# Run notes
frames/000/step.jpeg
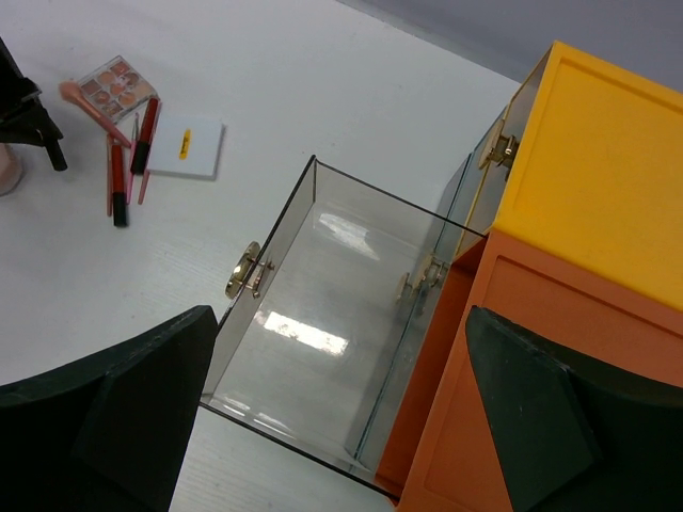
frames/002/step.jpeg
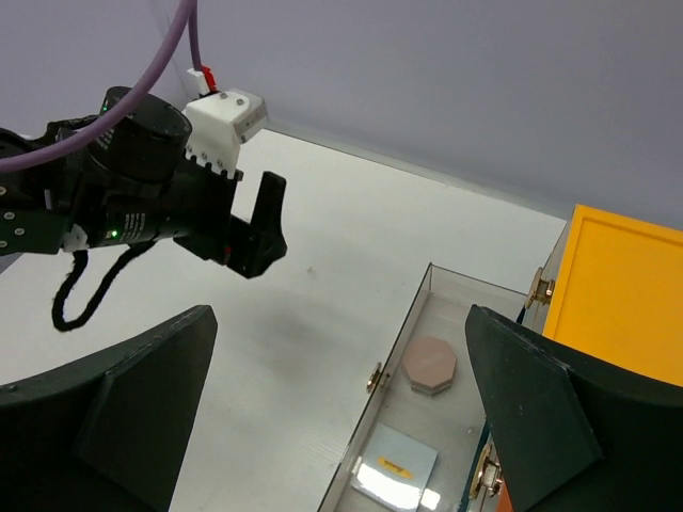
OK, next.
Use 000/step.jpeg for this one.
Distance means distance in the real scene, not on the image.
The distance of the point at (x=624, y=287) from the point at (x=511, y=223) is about 0.08 meters.
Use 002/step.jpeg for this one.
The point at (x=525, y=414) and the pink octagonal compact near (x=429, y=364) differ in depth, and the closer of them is the point at (x=525, y=414).
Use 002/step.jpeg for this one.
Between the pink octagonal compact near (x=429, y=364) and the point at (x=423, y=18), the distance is 0.45 meters.
